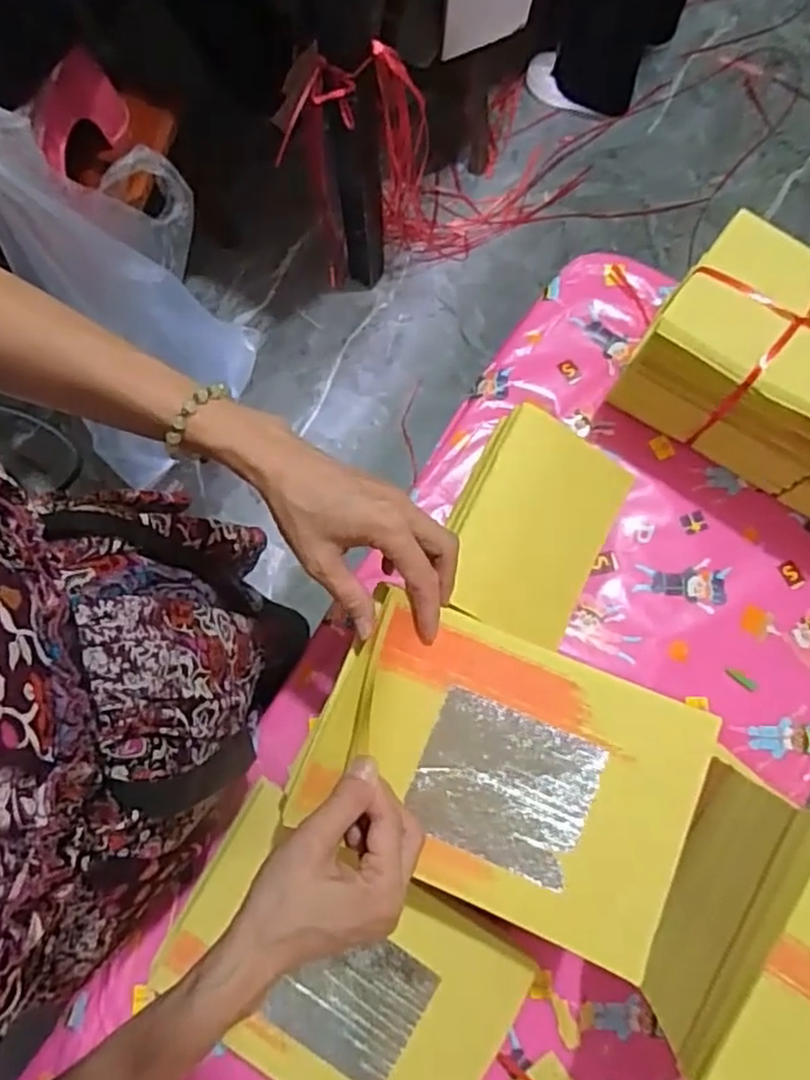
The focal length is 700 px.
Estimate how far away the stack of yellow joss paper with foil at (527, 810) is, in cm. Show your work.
Edge pixels: (325, 705), (683, 852)
Actual size ≈ 23.8 cm
Apparent size = √((683 − 325)² + (852 − 705)²) = 387 px
Distance = focal length × actual size ÷ apparent size = 700 × 23.8 ÷ 387 = 43.0 cm
